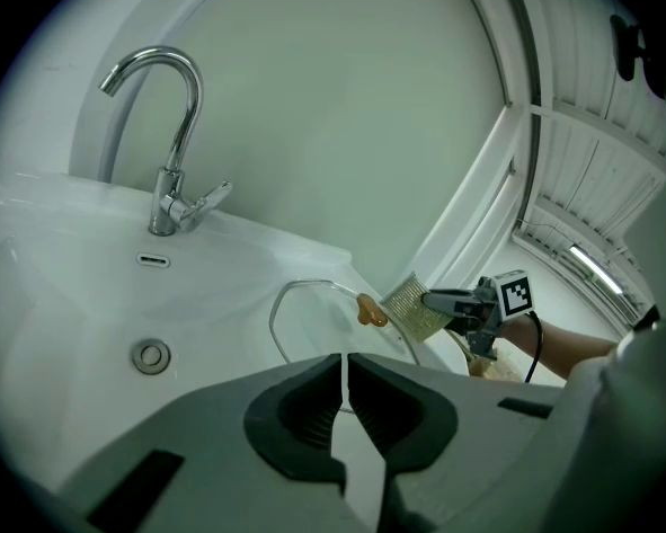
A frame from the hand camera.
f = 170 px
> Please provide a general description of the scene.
The photo shows a white sink basin with a chrome faucet and a round metal drain, viewed past the dark jaws of a gripper. To the right, a person's arm extends toward a second gripper device bearing a black-and-white square marker, which is beside a yellowish, textured item. A ceiling with white beams and a lit tube light is visible in the upper right.
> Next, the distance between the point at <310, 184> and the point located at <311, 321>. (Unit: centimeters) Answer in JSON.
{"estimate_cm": 45.2}
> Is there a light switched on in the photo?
Yes, a ceiling light is on.
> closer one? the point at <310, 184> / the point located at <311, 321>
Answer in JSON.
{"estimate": "point located at <311, 321>"}
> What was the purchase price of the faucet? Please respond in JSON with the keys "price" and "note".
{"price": null, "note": "The purchase price of the faucet cannot be determined from the photo."}
